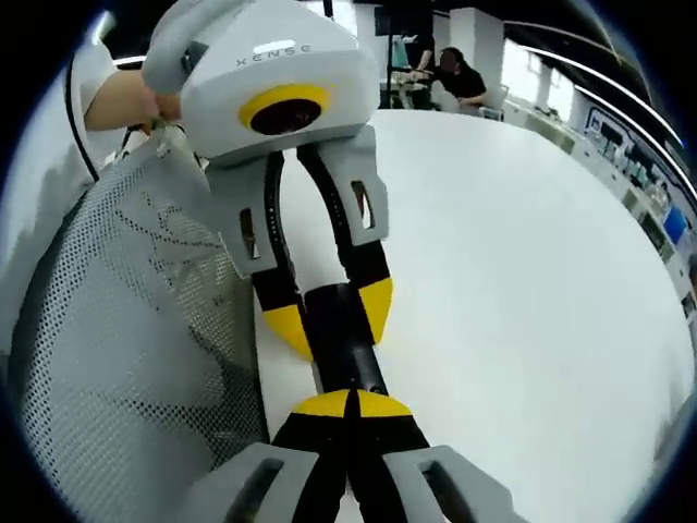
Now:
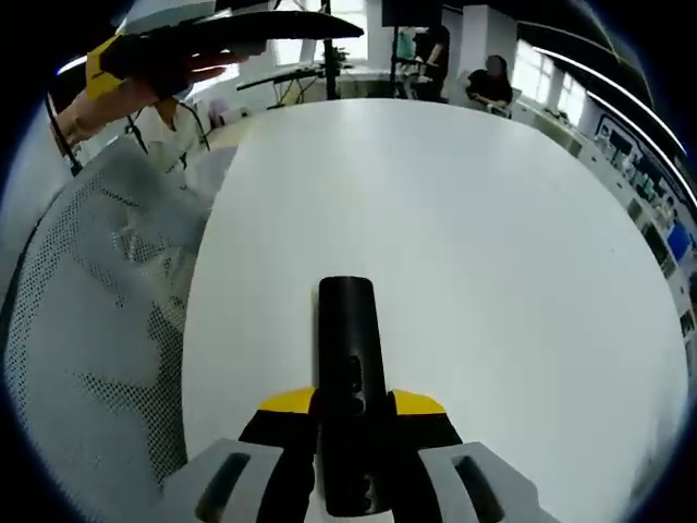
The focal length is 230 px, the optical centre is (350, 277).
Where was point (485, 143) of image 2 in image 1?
[493, 151]
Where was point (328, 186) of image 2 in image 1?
hidden
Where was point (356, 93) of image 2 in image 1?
hidden
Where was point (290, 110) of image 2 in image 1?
hidden
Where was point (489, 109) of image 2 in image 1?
[482, 113]
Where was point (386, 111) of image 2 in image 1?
[399, 123]
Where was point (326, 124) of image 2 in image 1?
hidden
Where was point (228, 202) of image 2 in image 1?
hidden
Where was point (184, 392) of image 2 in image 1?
[266, 404]
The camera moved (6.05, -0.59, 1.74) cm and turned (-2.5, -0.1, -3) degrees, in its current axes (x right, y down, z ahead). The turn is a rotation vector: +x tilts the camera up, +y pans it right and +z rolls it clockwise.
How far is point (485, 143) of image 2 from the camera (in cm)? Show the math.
In image 1: (493, 151)
Lens distortion: too large to triangulate
Depth ~ 35.8 cm
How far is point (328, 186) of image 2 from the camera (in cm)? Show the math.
In image 1: hidden, so can't triangulate
Depth ~ 24.6 cm
